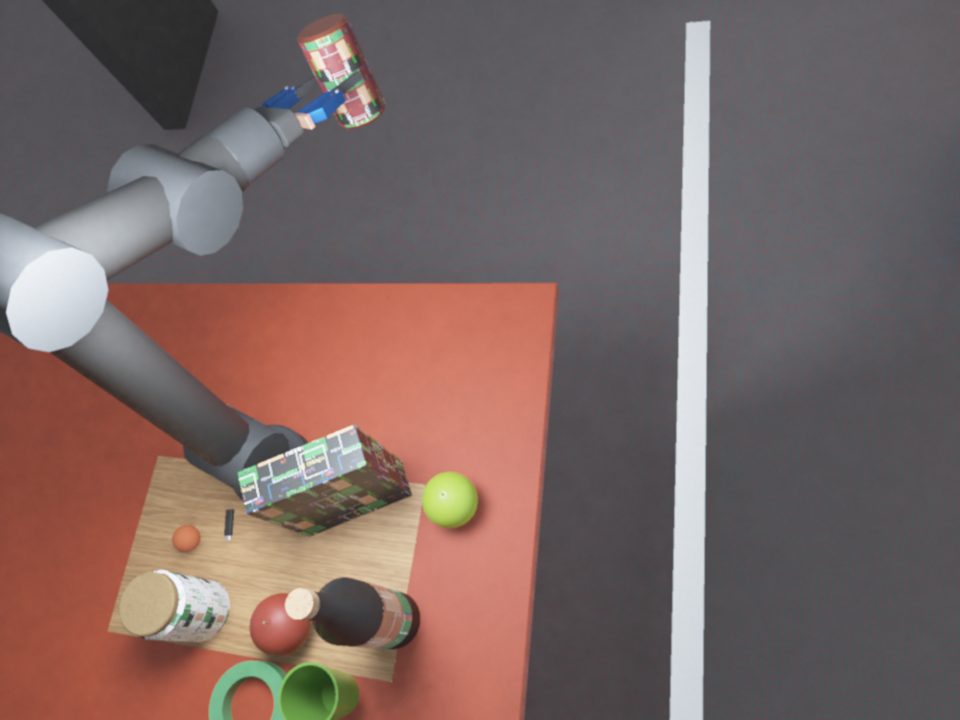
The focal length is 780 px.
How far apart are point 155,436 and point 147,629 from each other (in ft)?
1.18

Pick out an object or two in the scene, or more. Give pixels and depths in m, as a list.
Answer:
- bottle [357,614]: 0.874 m
- box [325,483]: 0.967 m

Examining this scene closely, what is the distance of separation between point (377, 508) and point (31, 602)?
572 mm

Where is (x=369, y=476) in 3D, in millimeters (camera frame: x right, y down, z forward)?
(-141, 148, 997)

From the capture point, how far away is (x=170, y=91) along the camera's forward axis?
103.36 inches

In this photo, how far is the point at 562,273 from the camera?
2.19 meters

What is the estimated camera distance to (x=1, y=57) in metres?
3.08

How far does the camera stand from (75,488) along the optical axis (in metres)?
1.26

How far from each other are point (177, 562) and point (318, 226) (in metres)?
1.45

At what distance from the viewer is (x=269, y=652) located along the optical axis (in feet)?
3.40

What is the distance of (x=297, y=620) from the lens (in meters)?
1.04

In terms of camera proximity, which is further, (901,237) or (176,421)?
(901,237)

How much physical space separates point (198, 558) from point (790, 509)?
1.33 meters

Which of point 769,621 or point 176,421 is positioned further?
point 769,621

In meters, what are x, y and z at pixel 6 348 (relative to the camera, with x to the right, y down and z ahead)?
(-0.847, -0.021, 1.398)

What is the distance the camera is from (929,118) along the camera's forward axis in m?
2.11

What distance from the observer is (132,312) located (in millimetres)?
1364

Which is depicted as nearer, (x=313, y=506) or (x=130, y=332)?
(x=130, y=332)
